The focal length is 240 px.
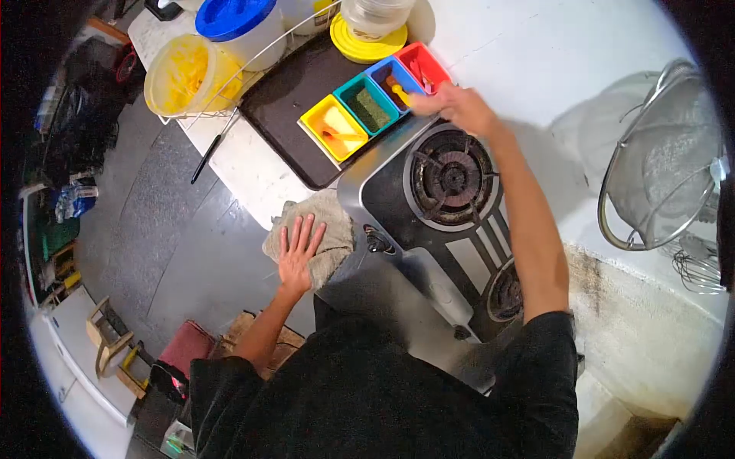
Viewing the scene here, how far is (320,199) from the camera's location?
49.2 cm

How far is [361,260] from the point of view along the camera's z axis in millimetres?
549

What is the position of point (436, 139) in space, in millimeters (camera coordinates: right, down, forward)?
(115, -187, 427)

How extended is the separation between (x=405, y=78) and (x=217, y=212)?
48.60 inches

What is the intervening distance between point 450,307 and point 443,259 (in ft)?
0.49

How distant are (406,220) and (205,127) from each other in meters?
0.55

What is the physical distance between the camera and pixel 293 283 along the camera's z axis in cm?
48.3

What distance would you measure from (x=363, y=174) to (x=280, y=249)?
0.24 metres

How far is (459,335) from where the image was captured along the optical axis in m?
0.63

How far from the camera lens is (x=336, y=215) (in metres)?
0.51

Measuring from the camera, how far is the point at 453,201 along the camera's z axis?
471 millimetres

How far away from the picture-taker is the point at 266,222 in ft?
1.75

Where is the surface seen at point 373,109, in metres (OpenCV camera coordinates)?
(-0.011, -0.290, 0.490)

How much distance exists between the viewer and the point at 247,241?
1.22m

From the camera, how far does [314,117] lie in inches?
17.18

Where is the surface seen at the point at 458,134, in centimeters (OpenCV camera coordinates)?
(16.3, -20.1, 42.5)

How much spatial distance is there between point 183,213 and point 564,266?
1725 mm
